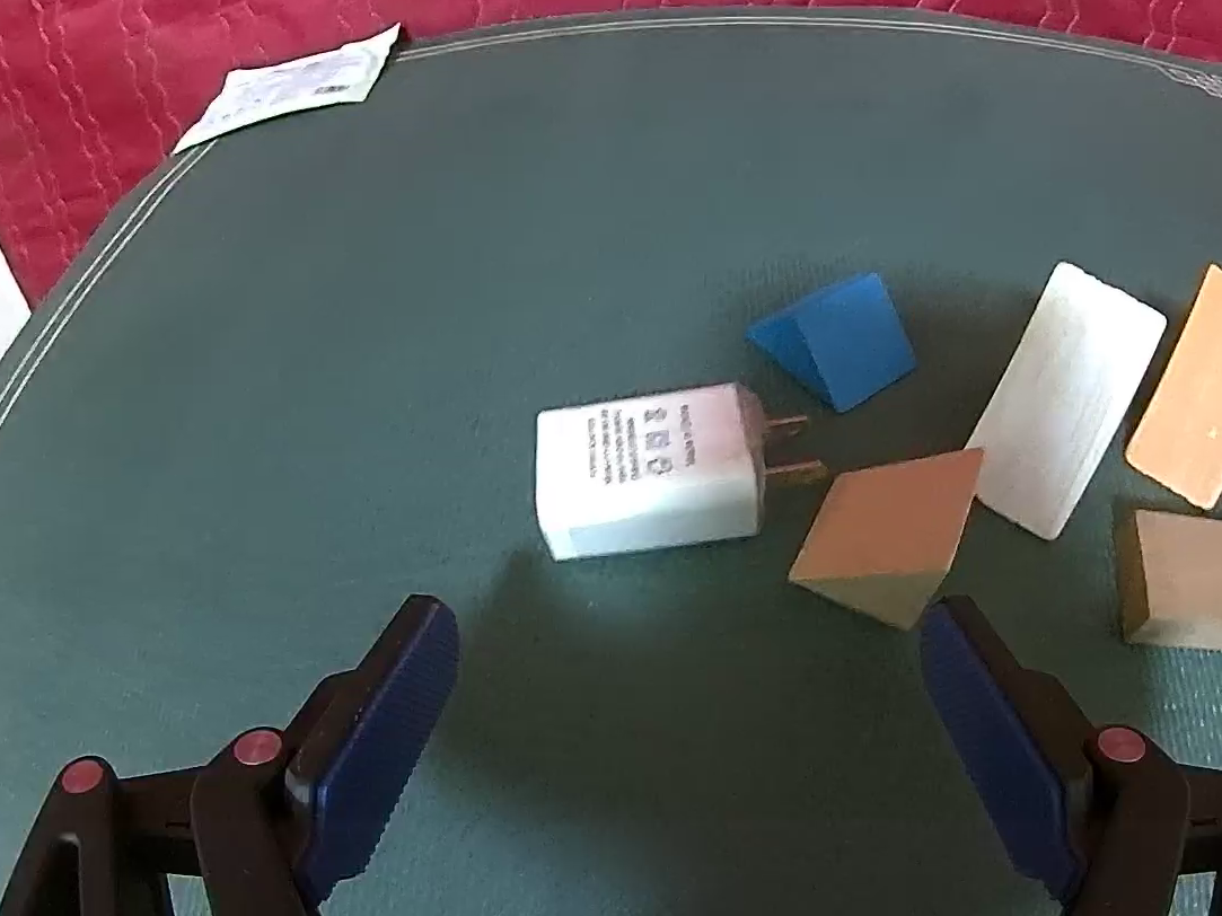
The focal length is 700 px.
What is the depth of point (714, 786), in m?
0.11
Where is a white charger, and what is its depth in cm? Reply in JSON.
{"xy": [642, 473], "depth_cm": 13.3}
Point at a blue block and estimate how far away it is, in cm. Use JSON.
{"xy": [843, 345], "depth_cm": 16.8}
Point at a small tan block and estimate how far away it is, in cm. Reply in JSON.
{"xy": [1194, 579], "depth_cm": 11.7}
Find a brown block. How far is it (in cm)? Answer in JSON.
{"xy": [1219, 376], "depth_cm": 14.0}
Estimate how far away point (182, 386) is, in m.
0.19
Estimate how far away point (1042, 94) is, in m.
0.31
